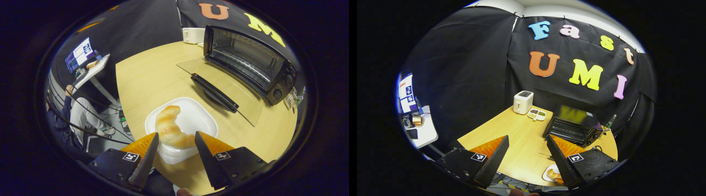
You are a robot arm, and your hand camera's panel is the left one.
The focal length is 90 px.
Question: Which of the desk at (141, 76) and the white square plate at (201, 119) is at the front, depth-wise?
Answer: white square plate

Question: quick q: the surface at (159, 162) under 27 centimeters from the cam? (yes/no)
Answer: Yes

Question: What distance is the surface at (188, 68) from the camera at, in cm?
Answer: 31.8

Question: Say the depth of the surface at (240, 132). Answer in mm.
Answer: 150

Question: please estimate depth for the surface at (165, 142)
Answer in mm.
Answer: 142

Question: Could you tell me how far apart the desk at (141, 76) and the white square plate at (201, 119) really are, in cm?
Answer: 28.9

